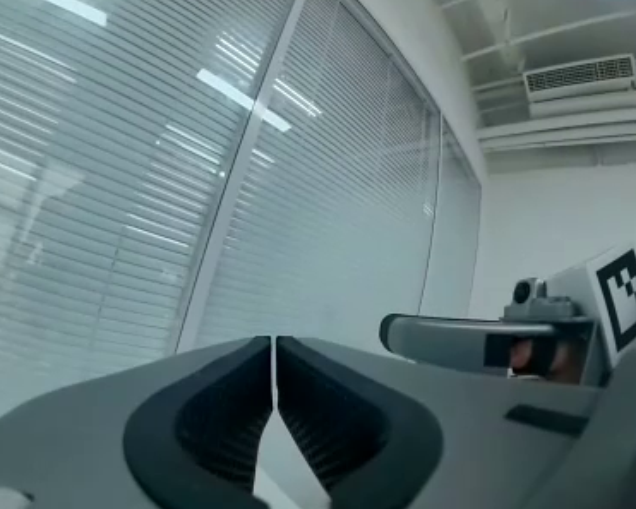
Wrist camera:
What's the depth to the surface at (x=38, y=249)? In centimeters, please. Leave out the unit. -> 27.6
How far away does the surface at (x=184, y=79) sit from the point where this was shot? In centimeters, please. Leave out the unit. -> 40.8
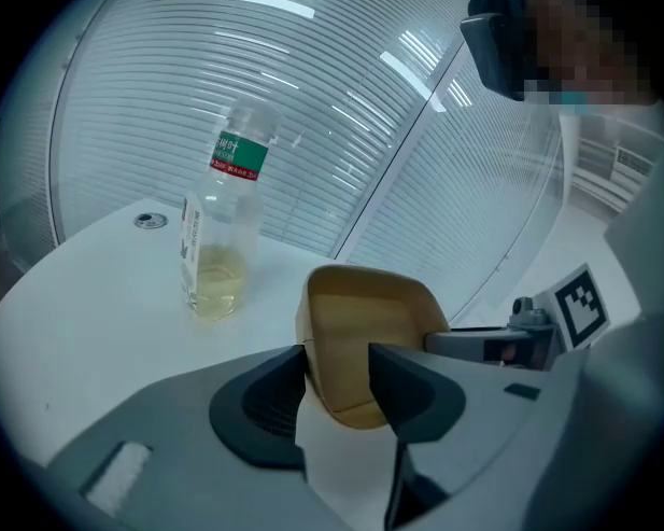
What's the depth to the surface at (x=195, y=251)? In centimeters, please. Leave out the unit. -> 10.1
How far away does the surface at (x=258, y=157) sit from the point where this was shot? In centimeters, please. Leave out the unit. -> 9.9
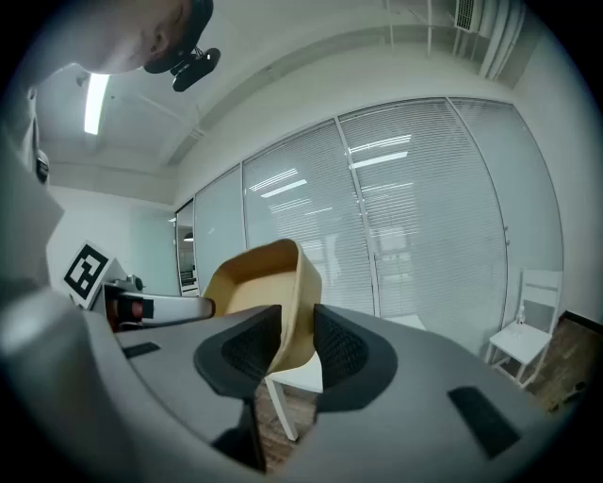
What's the depth to the surface at (x=350, y=154)? In centimeters, please. Leave out the unit. -> 94.0
How far away does the surface at (x=197, y=275) sit from the point where this was shot? In centimeters, please. Leave out the unit. -> 170.7
